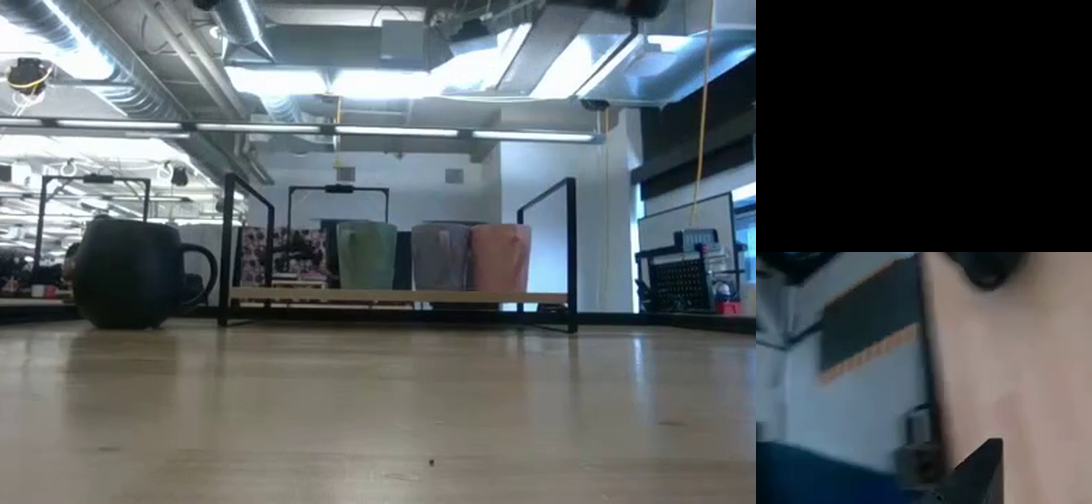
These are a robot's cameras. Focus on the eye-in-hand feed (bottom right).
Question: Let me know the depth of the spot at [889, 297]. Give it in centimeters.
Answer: 59.7 centimeters

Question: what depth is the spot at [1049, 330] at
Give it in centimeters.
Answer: 39.9 centimeters

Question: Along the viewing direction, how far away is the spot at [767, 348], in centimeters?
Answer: 260.1 centimeters

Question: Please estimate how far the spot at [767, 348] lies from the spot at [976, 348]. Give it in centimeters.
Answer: 233.6 centimeters

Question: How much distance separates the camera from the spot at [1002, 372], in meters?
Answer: 0.426 meters

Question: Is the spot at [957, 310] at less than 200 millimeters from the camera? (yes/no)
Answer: No

